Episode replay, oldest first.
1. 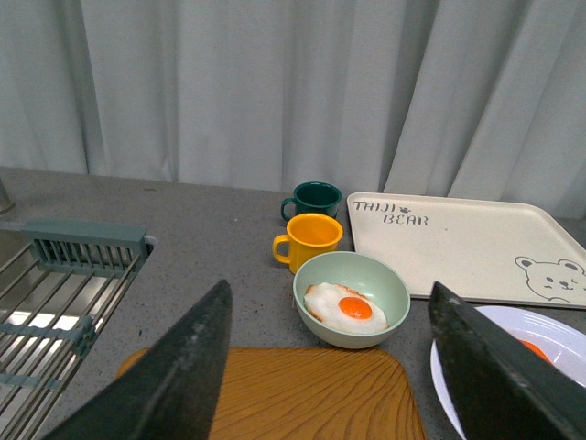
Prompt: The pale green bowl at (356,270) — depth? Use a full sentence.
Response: From the lens, the pale green bowl at (356,270) is about 47.7 cm away.

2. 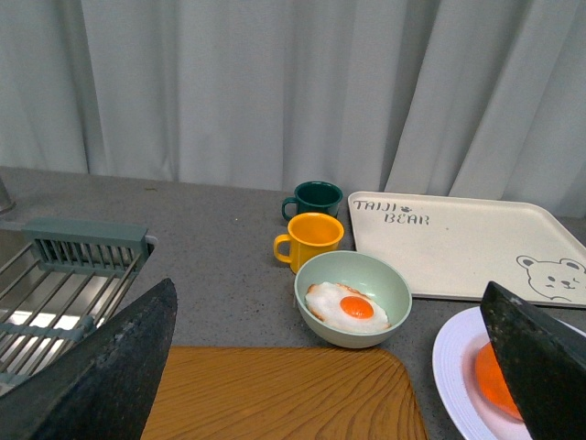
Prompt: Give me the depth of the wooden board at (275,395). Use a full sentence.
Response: The depth of the wooden board at (275,395) is 35.6 cm.

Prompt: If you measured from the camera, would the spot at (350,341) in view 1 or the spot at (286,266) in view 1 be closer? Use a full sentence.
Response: Of the spot at (286,266) in view 1 and the spot at (350,341) in view 1, the one nearer the lens is the spot at (350,341) in view 1.

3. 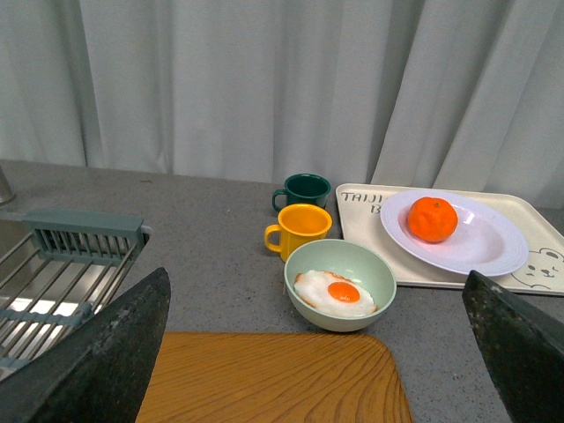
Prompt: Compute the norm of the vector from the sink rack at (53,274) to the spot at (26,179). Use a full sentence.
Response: Measured point to point, the sink rack at (53,274) and the spot at (26,179) are 26.1 cm apart.

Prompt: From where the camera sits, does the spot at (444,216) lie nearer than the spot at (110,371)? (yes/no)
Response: No.

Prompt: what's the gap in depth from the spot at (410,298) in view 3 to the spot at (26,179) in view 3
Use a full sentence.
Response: The camera's distance to the spot at (26,179) in view 3 is greater than its distance to the spot at (410,298) in view 3 by 23.2 cm.

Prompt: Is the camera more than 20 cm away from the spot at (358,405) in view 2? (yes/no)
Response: Yes.

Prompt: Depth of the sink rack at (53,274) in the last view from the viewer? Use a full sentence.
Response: Seen from the camera, the sink rack at (53,274) in the last view lies at a depth of 57.7 cm.

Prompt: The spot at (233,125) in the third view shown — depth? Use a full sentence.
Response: The distance between the lens and the spot at (233,125) in the third view shown is 66.7 cm.

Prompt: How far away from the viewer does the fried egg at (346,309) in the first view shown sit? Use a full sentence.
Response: The distance from the camera to the fried egg at (346,309) in the first view shown comes out to 43.5 cm.

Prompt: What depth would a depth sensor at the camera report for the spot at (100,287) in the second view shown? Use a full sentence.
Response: The distance between the lens and the spot at (100,287) in the second view shown is 57.9 cm.

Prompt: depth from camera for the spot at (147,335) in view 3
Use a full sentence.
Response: In camera coordinates, the spot at (147,335) in view 3 has a depth of 8.4 cm.

